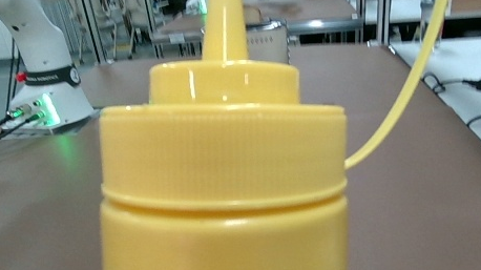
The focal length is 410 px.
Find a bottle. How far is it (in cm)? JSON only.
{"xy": [223, 207], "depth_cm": 7.7}
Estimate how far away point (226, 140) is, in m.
0.076
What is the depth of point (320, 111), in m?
0.082
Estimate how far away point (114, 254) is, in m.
0.086
